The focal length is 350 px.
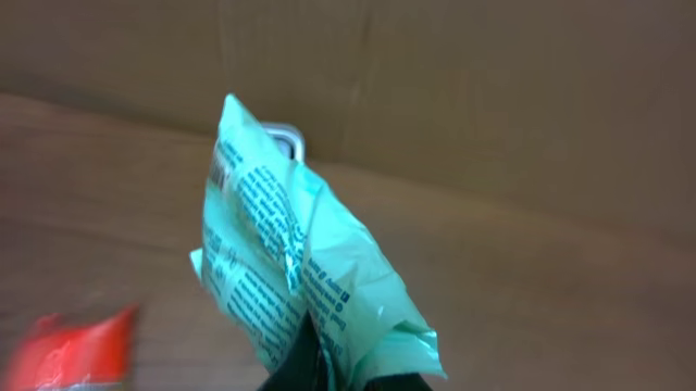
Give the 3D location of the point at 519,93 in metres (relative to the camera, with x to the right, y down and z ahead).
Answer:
(0.187, -0.107, 0.376)

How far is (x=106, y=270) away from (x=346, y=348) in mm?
376

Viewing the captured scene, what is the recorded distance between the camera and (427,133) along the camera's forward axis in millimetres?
438

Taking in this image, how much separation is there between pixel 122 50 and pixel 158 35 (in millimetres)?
58

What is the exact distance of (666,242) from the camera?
0.494 meters

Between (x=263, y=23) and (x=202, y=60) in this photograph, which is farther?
(x=202, y=60)

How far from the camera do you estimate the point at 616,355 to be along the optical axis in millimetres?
391

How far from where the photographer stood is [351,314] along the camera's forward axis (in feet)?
0.247

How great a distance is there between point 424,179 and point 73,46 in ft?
1.491

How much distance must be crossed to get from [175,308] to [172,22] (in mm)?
291

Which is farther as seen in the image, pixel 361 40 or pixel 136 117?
pixel 136 117

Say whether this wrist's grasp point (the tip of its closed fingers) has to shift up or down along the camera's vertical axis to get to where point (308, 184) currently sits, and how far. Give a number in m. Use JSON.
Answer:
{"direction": "up", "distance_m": 0.038}

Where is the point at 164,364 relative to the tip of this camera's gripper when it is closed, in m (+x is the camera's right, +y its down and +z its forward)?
(-0.164, 0.121, 0.225)

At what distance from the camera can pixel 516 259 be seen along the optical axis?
44.1 cm

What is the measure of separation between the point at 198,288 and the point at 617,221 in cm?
56.5

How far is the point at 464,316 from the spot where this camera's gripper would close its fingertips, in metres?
0.339

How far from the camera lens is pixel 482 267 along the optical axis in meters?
0.427

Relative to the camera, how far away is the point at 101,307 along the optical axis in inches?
13.27

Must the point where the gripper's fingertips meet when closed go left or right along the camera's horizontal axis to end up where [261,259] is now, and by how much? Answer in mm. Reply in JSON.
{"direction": "left", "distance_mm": 22}

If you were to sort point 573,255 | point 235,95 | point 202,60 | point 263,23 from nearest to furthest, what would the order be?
point 263,23
point 202,60
point 235,95
point 573,255

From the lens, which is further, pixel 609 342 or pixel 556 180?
pixel 556 180

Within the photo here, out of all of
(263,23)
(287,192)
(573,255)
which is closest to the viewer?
(287,192)

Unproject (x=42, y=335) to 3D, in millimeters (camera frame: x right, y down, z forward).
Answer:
(-248, 116, 287)

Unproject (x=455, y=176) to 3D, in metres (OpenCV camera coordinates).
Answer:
(0.156, -0.025, 0.497)

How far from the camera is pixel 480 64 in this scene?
1.162ft

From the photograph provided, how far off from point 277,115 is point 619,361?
0.485 m

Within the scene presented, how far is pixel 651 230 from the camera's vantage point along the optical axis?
0.504m
